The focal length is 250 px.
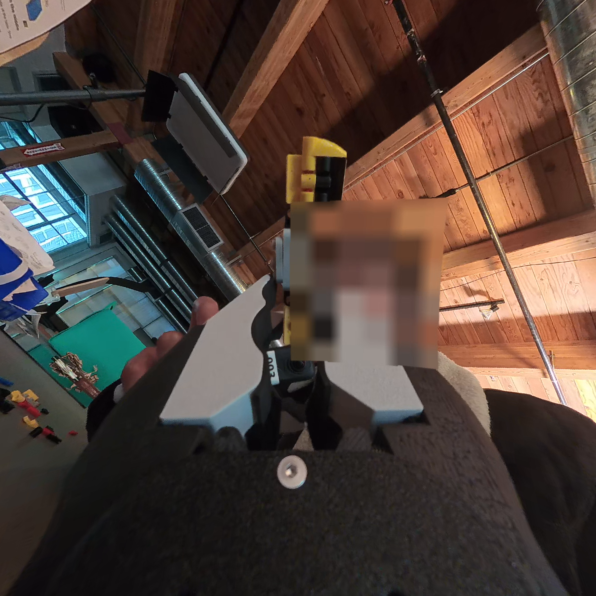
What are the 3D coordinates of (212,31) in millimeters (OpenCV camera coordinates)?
(-913, -2831, 2660)

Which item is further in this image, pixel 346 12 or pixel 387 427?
pixel 346 12

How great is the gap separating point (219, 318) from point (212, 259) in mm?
3993

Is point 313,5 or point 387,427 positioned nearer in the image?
point 387,427

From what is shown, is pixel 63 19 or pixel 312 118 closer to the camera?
pixel 63 19

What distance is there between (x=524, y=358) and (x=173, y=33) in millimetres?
5250

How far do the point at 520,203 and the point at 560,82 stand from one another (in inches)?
43.25

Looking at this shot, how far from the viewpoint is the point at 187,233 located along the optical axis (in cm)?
365.5

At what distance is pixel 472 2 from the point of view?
1.613 meters

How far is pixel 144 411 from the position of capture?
6.4cm

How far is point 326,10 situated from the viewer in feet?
6.701

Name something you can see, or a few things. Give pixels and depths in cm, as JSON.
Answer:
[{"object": "ribbed silver air duct", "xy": [180, 232], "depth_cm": 377.1}]

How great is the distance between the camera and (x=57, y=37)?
340.0 centimetres

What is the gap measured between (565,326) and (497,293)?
60.5cm

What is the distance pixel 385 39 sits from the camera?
194.0 cm

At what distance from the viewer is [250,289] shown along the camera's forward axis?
0.378 feet

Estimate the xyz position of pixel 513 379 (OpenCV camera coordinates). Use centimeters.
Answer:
(251.6, 95.2, 292.3)

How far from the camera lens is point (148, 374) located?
0.074 m
